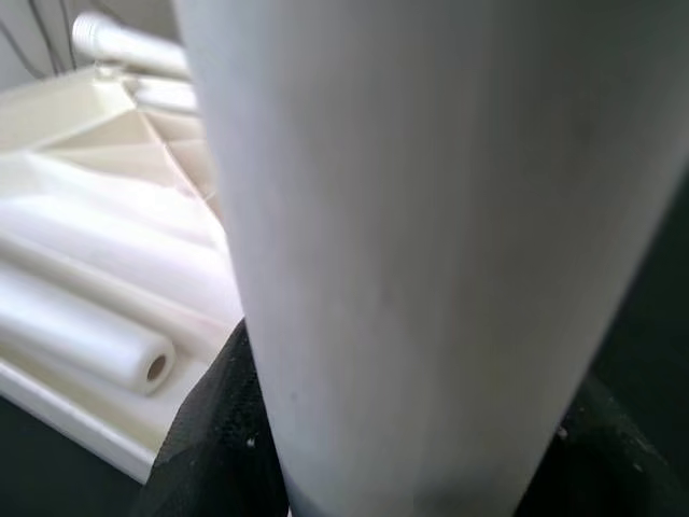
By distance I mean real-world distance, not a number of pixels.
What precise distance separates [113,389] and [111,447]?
0.030 m

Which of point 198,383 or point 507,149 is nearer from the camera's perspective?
point 507,149

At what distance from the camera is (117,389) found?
0.164 meters

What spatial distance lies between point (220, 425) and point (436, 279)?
0.112 ft

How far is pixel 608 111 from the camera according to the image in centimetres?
4.3

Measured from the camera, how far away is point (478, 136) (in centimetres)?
4.3

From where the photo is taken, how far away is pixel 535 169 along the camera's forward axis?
1.75 inches

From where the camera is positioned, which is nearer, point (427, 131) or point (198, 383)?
point (427, 131)

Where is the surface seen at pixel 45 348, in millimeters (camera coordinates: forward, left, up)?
(168, 113, -36)

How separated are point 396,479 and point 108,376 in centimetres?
14.3

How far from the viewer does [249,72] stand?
4.6 centimetres

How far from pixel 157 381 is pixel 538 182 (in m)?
0.159

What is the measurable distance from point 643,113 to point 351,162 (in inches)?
1.16

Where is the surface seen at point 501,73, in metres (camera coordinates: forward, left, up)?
(0.041, -0.015, 0.017)

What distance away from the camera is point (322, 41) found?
4.2cm

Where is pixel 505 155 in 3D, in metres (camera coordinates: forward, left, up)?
(0.044, -0.016, 0.010)

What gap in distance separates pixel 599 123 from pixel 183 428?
0.199ft

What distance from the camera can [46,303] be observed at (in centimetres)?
17.4

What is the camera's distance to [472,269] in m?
0.049

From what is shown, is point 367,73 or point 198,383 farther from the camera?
point 198,383

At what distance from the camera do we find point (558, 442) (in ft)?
0.192
